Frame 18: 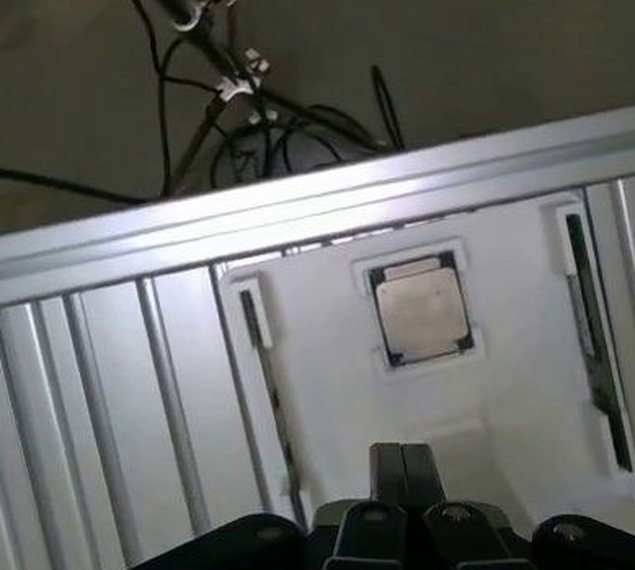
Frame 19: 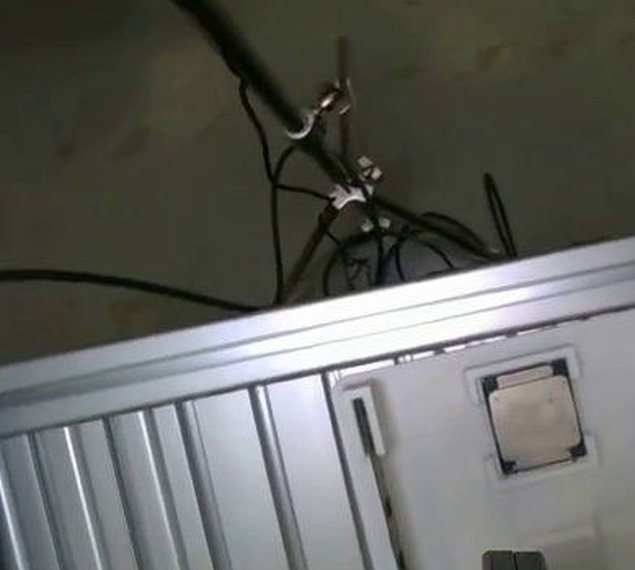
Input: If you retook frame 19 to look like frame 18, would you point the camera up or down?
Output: Down.
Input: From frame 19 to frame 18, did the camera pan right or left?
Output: Right.
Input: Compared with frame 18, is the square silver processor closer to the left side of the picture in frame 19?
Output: No.
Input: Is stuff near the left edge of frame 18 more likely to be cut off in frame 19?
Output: No.
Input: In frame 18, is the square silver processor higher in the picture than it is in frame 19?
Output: Yes.
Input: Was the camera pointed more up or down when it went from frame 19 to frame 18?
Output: Down.
